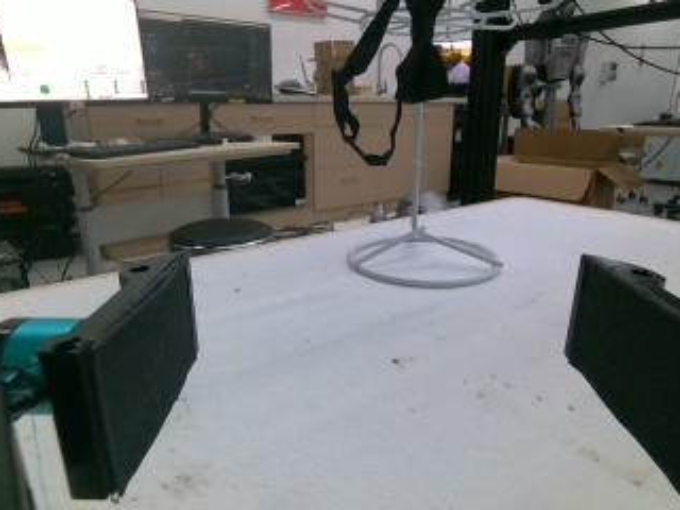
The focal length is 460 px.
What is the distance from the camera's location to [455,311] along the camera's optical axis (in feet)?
1.061

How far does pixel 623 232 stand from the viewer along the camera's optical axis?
1.715 ft

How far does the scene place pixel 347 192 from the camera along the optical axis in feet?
10.342

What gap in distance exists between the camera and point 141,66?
65.08 inches

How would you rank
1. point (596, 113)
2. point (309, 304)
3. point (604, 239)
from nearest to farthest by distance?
point (309, 304), point (604, 239), point (596, 113)

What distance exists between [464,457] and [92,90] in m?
1.743

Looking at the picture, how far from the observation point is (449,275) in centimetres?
39.2

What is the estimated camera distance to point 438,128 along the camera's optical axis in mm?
3451

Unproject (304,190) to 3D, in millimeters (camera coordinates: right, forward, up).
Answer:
(-235, 3082, 432)

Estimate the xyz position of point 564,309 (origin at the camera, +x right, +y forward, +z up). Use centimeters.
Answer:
(15.7, 32.4, -3.8)

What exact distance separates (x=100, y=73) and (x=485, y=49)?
4.171 ft

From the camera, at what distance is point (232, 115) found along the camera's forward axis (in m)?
2.562

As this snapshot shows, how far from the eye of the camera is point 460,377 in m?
0.244

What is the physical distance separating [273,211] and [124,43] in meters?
1.521

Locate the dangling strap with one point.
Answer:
(341, 100)

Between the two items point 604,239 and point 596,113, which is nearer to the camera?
point 604,239

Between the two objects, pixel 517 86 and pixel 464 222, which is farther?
pixel 517 86

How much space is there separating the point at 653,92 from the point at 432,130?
2251 millimetres
